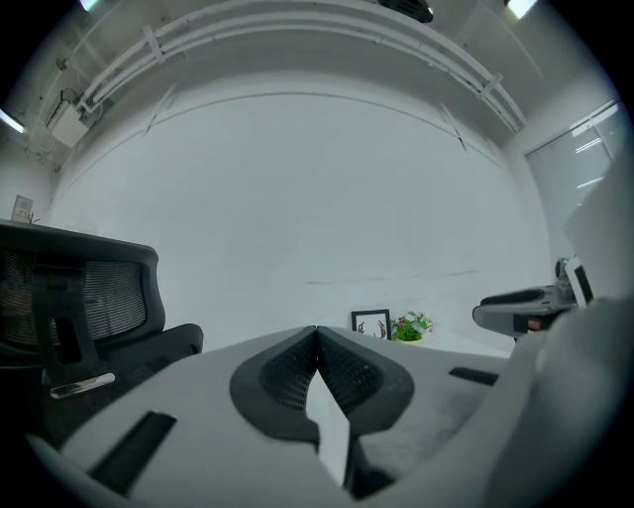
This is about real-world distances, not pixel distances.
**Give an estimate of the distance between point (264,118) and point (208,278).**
85.2 cm

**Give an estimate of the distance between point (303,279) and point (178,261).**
54.9 cm

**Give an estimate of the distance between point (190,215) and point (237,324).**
50.8 cm

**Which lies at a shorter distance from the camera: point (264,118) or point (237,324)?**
point (237,324)

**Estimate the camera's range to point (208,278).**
51.7 cm

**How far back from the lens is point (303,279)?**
54.6 cm

